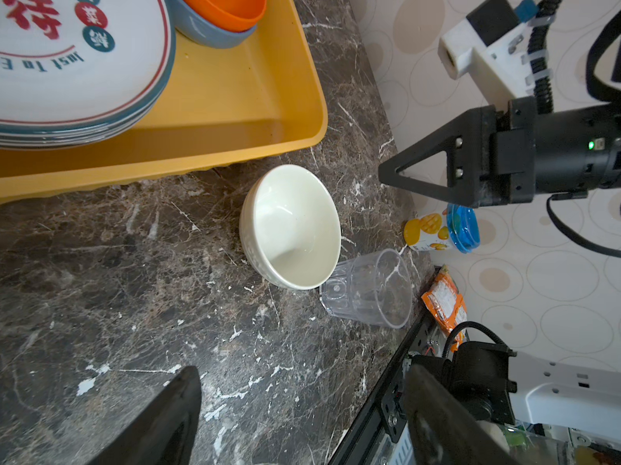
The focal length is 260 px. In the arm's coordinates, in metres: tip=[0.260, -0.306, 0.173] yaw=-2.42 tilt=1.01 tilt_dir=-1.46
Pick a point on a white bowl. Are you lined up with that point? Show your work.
White bowl: pixel (292, 228)
Spot straight below the gripper: (161, 348)
Error right in the image ≈ 0.119 m
Error up in the image ≈ 0.115 m
Image right, in the arm's axes = (cos(yaw), sin(yaw)) = (cos(-2.42), sin(-2.42)) = (-0.751, -0.661)
Image up, in the arm's axes = (-sin(yaw), cos(yaw)) = (0.661, -0.751)
Move = error right · image right + error up · image up = 0.119 · (-0.751, -0.661) + 0.115 · (0.661, -0.751) = (-0.013, -0.165) m
New position = tip + move = (0.260, -0.306) + (-0.013, -0.165) = (0.247, -0.471) m
Distance to move = √((-0.013)² + (-0.165)²) = 0.166 m
Lined up (within 0.02 m)? 0.166 ≥ 0.02, so no
